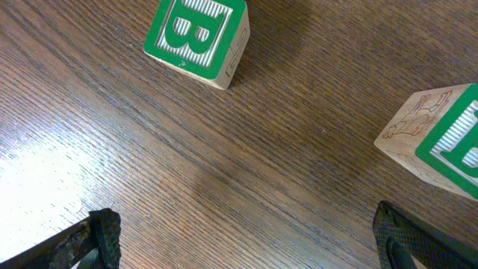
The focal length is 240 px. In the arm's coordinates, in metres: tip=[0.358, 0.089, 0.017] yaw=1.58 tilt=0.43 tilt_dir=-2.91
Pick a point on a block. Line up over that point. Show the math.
Block: pixel (199, 32)
Going straight down, the gripper lands at: (243, 199)
Gap right in the image ≈ -0.015 m
Gap up in the image ≈ 0.072 m
Image right, in the arm's axes = (cos(yaw), sin(yaw)) = (cos(1.58), sin(1.58)) = (-0.009, 1.000)
Image up, in the arm's axes = (-sin(yaw), cos(yaw)) = (-1.000, -0.009)
Move = gap right × image right + gap up × image up = -0.015 × (-0.009, 1.000) + 0.072 × (-1.000, -0.009) = (-0.072, -0.016) m
Goal = tip + move = (0.358, 0.089) + (-0.072, -0.016) = (0.286, 0.073) m
Length of the move = √((-0.072)² + (-0.016)²) = 0.074 m
Lined up to begin with (within 0.02 m)? 0.074 ≥ 0.02, so no
